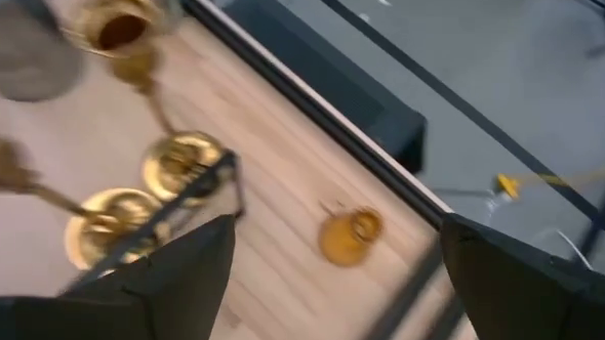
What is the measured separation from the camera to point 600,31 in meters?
1.895

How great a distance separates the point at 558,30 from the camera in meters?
1.861

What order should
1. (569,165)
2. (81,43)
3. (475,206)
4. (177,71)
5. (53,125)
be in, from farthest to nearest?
1. (569,165)
2. (475,206)
3. (177,71)
4. (53,125)
5. (81,43)

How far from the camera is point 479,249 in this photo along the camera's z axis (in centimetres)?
8.5

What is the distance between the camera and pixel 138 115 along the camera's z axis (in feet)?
0.947

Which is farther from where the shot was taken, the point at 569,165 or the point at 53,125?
the point at 569,165

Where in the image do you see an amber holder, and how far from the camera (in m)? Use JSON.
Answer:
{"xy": [347, 237], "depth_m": 0.368}

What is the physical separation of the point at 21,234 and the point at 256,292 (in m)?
0.231

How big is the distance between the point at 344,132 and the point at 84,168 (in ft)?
1.016

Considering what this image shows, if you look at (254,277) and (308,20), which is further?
(308,20)

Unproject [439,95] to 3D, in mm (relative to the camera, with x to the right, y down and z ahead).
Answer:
(661, -358, 1585)

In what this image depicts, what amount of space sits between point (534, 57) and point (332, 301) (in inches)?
78.19

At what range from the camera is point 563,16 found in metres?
1.905

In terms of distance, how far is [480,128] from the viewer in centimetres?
154.5

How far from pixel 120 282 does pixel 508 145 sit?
177.9 centimetres

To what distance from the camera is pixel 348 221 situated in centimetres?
34.5

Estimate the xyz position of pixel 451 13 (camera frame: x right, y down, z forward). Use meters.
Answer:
(0.824, -0.863, 1.806)

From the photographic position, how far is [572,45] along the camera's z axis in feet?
6.001
